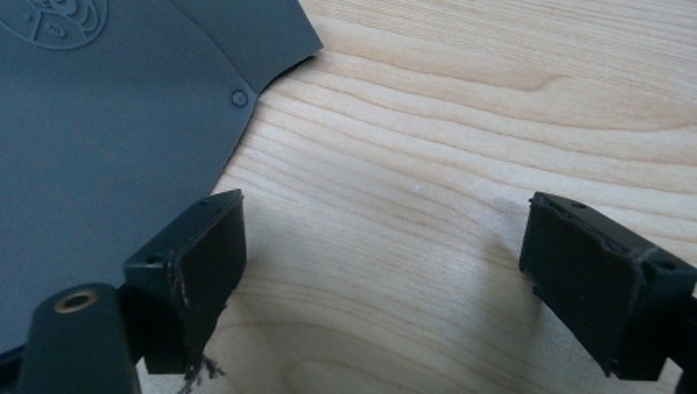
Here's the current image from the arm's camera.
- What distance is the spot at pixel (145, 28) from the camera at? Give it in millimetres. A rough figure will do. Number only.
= 99
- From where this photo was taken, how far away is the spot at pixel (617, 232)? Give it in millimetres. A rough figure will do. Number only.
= 69
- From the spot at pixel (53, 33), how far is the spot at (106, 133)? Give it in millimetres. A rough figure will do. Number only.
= 25
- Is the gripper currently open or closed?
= The gripper is open.
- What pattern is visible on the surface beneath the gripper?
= Wavy wood grain
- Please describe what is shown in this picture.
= Two black gripper fingers are positioned above a light wooden surface, with a dark blue-grey, sheet-like object bearing an embossed design at the upper left.
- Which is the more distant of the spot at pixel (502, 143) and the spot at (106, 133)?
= spot at pixel (502, 143)
